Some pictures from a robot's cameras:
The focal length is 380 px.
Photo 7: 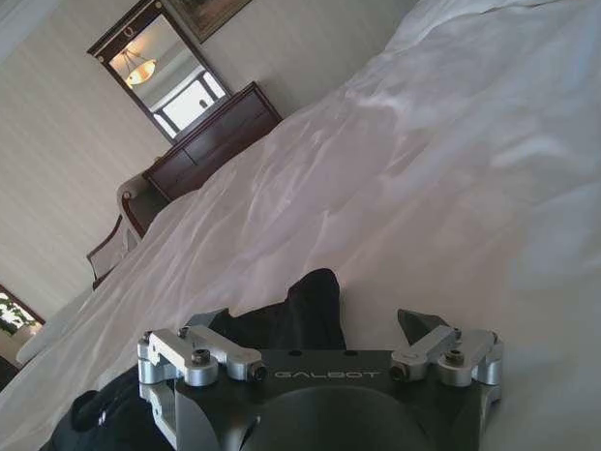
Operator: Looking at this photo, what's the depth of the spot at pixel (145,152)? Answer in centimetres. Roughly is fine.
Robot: Approx. 341 centimetres
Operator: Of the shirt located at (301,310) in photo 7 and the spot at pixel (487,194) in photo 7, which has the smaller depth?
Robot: The shirt located at (301,310) in photo 7
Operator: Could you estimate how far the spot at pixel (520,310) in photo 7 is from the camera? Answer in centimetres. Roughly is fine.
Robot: Approx. 17 centimetres
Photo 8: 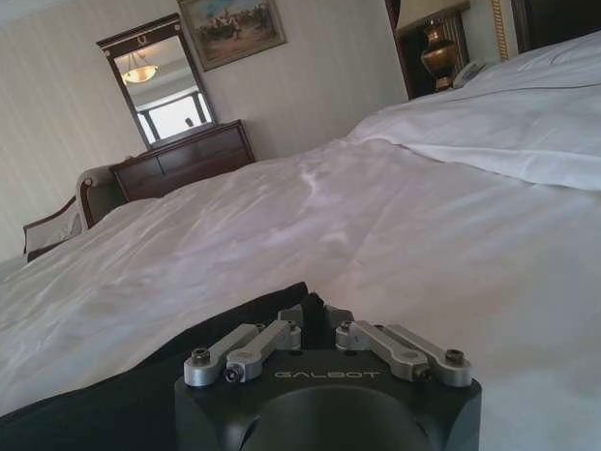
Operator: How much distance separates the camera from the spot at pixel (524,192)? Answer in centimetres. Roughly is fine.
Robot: Approx. 41 centimetres
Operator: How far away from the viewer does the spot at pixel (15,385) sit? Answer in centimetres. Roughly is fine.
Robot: Approx. 36 centimetres
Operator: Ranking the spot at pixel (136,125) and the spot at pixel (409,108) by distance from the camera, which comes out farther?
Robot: The spot at pixel (136,125)
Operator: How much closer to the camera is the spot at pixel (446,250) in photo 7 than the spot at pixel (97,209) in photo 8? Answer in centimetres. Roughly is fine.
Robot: 279 centimetres
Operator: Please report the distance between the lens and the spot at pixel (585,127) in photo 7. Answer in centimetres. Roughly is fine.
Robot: Approx. 24 centimetres
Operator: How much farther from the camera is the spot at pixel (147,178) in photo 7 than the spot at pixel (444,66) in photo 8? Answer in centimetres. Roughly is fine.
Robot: 69 centimetres
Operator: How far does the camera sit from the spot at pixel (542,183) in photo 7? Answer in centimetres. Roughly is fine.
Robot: Approx. 23 centimetres
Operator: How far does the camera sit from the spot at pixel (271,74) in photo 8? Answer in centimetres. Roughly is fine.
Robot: Approx. 348 centimetres
